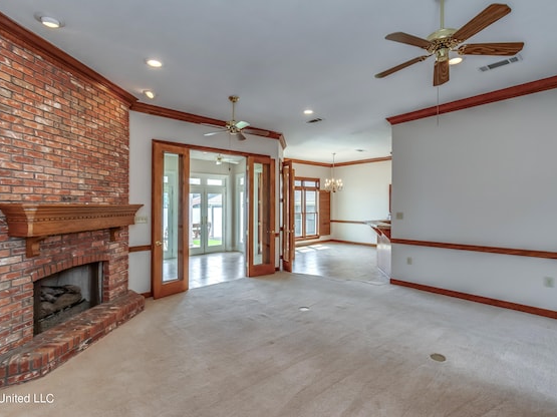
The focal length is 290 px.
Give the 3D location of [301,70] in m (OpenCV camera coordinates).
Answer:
(0.28, -1.62, 3.43)

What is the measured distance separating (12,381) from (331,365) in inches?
104

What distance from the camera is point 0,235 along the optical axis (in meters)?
2.62

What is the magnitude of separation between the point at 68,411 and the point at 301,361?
1804 mm

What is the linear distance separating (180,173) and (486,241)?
16.4 feet

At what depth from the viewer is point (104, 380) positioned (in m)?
2.52

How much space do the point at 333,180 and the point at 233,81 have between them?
6786mm

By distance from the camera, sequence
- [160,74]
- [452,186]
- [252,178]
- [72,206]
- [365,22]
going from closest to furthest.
[365,22] < [72,206] < [160,74] < [452,186] < [252,178]

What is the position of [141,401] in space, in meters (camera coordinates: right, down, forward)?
(-1.02, 1.44, 2.23)

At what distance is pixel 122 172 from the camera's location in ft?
14.2

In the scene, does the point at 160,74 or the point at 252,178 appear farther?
the point at 252,178

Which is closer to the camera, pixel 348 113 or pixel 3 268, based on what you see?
pixel 3 268

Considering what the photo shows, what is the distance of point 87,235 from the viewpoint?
3.61 meters

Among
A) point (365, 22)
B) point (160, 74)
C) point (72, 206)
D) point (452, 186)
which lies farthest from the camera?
point (452, 186)

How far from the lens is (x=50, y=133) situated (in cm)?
311

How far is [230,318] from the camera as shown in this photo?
3834 millimetres

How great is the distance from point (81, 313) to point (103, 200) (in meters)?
1.38

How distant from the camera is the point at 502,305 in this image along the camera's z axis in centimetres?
410

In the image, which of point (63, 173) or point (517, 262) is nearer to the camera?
point (63, 173)

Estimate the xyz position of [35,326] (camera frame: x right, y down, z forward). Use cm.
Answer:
(-248, 121, 310)

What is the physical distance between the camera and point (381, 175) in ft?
31.8

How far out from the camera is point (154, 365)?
8.95 ft

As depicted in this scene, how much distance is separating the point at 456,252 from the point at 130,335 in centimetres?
474
